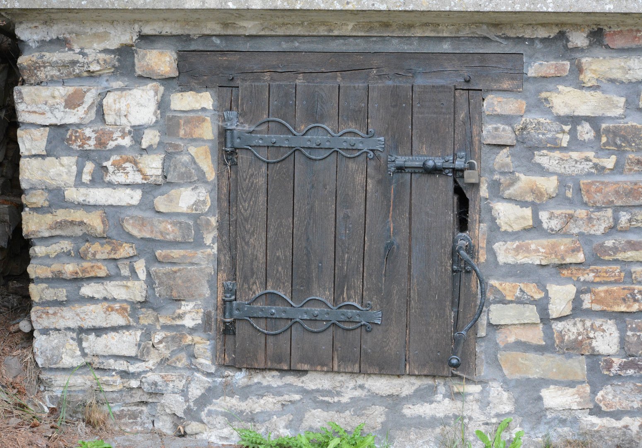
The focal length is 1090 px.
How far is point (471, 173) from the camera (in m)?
5.04
